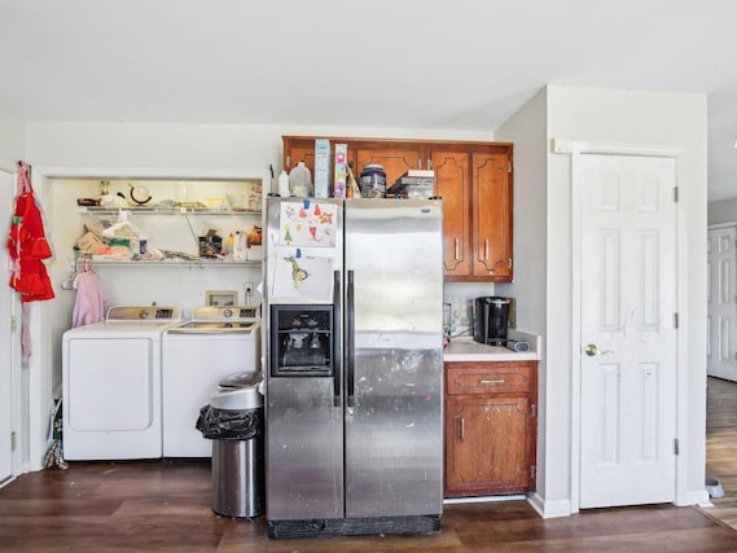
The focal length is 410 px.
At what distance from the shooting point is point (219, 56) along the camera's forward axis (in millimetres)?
2038

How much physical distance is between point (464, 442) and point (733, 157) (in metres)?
3.58

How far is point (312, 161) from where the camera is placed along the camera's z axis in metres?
2.72

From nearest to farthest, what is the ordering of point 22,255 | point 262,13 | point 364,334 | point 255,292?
point 262,13 < point 364,334 < point 22,255 < point 255,292

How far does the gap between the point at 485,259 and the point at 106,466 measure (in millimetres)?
3135

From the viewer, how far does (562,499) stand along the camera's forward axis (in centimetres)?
242

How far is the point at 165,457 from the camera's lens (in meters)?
3.02

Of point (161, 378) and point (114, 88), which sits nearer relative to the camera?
point (114, 88)

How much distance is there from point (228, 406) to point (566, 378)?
2.01 m

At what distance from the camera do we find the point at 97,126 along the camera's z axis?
286cm

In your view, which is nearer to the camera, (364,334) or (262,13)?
(262,13)

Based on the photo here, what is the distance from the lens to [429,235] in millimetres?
2263

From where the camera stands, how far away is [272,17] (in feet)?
5.73

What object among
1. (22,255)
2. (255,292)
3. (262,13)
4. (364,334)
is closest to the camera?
(262,13)

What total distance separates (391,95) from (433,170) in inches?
22.7

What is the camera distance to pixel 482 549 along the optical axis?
210 cm

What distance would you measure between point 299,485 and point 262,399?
0.53 m

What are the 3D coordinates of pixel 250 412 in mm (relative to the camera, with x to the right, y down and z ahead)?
(-700, 806, 2385)

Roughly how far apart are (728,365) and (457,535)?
18.0ft

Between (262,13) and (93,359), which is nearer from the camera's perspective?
(262,13)

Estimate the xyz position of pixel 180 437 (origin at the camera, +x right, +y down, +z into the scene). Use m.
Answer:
(-1.41, 1.21, 3.01)

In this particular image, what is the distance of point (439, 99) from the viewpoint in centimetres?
257

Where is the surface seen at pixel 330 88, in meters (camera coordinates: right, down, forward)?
(-0.23, -1.12, 2.41)
